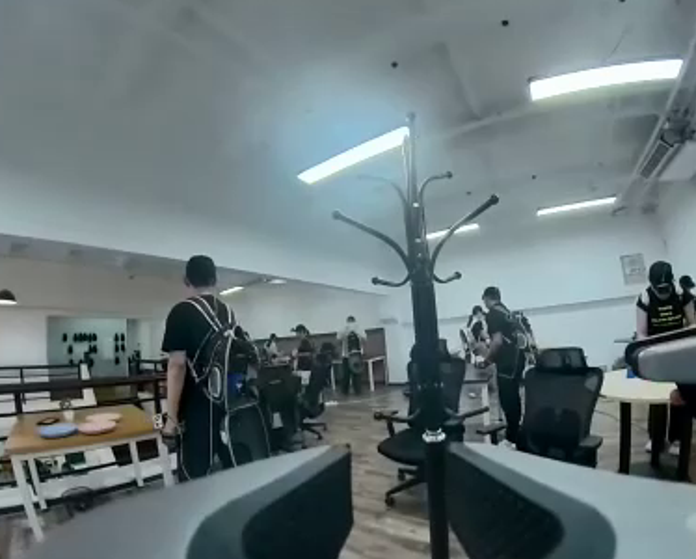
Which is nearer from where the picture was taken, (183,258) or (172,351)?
(172,351)

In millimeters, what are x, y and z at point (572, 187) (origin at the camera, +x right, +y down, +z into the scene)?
(3438, -1551, 3485)

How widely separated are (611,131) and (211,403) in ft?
15.054

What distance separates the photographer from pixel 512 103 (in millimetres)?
2415

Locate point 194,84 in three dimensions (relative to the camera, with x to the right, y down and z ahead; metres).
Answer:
(-1.530, -1.891, 2.360)

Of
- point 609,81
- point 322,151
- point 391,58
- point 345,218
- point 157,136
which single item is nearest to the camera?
point 345,218

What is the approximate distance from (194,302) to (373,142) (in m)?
1.797

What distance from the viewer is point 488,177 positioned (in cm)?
365.4

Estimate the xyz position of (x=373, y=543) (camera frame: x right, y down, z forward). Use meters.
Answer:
(0.088, 1.477, 1.185)

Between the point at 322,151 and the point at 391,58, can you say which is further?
the point at 322,151

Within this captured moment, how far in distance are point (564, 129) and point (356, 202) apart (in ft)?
10.066

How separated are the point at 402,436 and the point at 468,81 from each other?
3.218 m

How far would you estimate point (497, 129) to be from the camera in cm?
276.4

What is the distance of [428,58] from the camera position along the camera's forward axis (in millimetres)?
2153

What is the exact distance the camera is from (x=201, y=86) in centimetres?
240.2

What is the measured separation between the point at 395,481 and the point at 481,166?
3.827 metres

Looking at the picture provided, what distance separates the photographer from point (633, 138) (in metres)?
2.248

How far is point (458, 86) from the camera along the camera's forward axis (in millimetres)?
2390

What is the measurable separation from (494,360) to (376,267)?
3608 mm

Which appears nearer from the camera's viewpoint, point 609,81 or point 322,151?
point 609,81

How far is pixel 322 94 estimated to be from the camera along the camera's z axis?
2.625 m

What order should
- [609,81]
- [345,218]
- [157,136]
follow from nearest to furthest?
[345,218], [609,81], [157,136]

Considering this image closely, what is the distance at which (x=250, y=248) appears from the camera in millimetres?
3529
